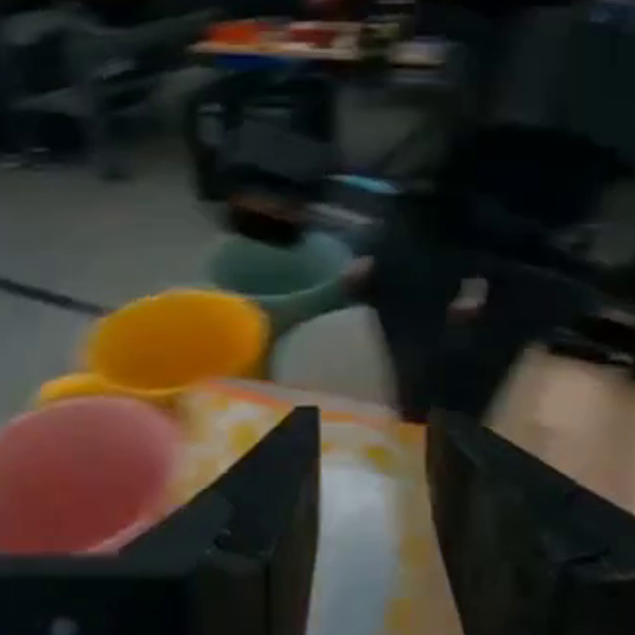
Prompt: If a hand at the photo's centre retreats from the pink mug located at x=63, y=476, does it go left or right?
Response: Right

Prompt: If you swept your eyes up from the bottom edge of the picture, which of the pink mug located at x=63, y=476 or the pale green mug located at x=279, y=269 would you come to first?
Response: The pink mug

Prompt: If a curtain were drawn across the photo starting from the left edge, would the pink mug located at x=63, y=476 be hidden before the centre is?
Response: Yes

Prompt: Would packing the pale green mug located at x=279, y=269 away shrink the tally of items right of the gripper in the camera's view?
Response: No

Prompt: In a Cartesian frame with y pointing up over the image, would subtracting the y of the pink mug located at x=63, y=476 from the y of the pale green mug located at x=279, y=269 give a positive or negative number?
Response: Positive

